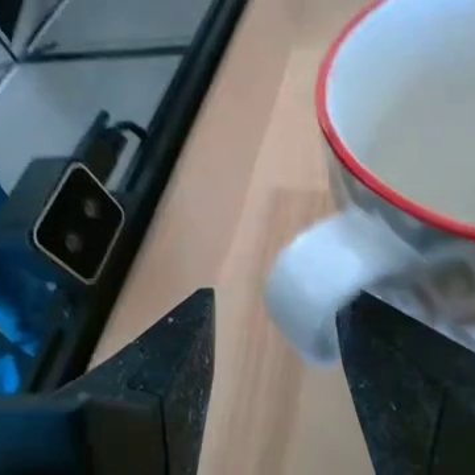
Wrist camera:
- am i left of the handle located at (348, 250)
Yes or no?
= yes
